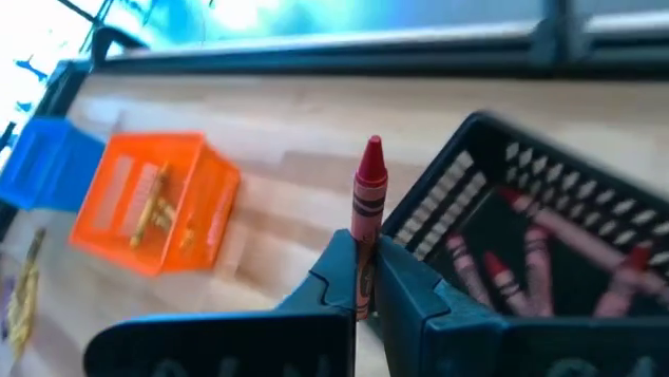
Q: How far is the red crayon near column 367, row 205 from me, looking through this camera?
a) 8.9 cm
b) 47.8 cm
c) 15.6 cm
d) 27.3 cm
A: a
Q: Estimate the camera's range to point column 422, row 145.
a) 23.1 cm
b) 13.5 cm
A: a
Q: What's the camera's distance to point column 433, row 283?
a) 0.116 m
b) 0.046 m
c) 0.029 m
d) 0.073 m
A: d
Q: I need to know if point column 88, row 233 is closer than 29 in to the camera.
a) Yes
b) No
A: a
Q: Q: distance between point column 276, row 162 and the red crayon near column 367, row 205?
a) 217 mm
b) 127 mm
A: a
